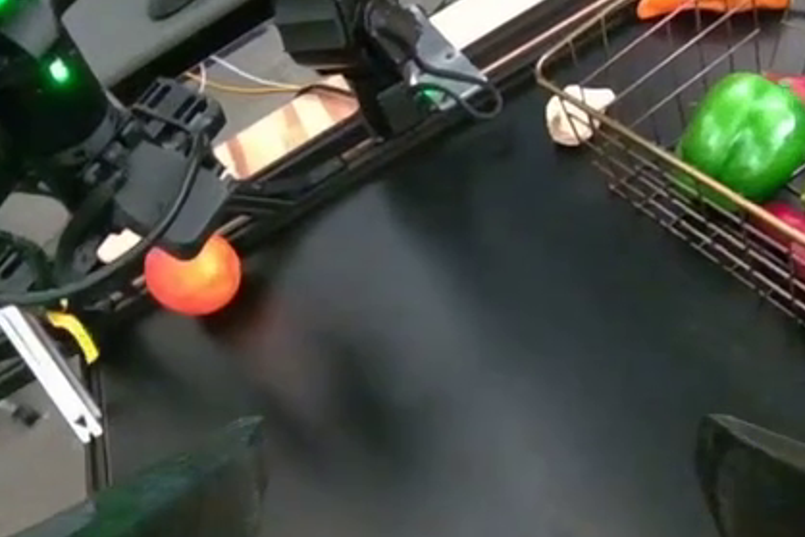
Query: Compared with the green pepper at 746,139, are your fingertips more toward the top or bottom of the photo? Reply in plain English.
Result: The fingertips are nearer the bottom of the photo than the green pepper at 746,139.
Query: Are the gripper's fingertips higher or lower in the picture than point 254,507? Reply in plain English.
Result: The gripper's fingertips are higher in the picture.
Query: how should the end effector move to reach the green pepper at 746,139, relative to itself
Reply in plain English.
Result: Roughly 18.0 cm to the right, 3.4 cm up and 30.8 cm forward.
